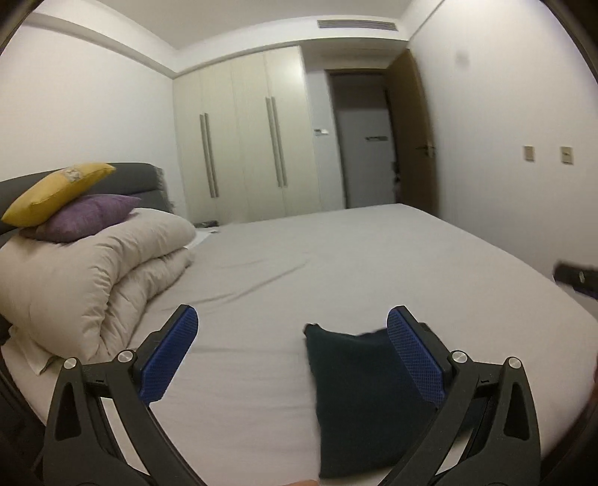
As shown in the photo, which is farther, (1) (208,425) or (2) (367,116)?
(2) (367,116)

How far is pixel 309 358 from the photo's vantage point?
0.360 metres

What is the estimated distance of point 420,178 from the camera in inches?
92.32

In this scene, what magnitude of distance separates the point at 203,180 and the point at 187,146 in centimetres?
47.2

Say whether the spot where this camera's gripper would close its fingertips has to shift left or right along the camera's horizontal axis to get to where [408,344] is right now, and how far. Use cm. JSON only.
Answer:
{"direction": "right", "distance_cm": 5.1}

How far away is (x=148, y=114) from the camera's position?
1795 mm

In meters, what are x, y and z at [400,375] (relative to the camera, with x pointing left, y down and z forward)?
(-0.162, 0.202, 0.279)

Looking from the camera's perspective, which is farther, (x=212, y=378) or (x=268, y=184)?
(x=268, y=184)

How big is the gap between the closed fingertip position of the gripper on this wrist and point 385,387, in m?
0.259

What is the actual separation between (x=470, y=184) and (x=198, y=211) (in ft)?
9.515

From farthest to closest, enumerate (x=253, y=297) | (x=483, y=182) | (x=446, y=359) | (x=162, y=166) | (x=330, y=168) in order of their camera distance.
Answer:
(x=330, y=168), (x=162, y=166), (x=483, y=182), (x=253, y=297), (x=446, y=359)

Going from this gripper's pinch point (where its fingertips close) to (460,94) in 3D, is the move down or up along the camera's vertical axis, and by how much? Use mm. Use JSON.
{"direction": "up", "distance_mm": 1353}

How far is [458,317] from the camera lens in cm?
40.2

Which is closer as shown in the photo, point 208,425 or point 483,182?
point 208,425

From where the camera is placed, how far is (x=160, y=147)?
2058mm

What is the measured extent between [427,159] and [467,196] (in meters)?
0.691

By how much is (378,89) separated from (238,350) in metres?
4.375

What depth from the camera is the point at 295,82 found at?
213.8 cm

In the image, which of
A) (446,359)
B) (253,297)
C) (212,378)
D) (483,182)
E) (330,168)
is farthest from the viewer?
(330,168)

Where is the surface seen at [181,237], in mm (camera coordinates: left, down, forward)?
(492, -14, 934)

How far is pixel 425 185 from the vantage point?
2268mm

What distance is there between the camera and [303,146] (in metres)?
2.345

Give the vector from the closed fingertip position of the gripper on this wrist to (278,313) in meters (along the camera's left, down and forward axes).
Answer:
(0.037, 0.151, 0.445)

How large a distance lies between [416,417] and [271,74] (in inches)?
113.48

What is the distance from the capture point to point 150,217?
0.792m

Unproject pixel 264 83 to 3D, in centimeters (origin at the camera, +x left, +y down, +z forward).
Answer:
(32.1, -176.6, 214.9)

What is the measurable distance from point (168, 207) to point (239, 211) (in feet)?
2.743
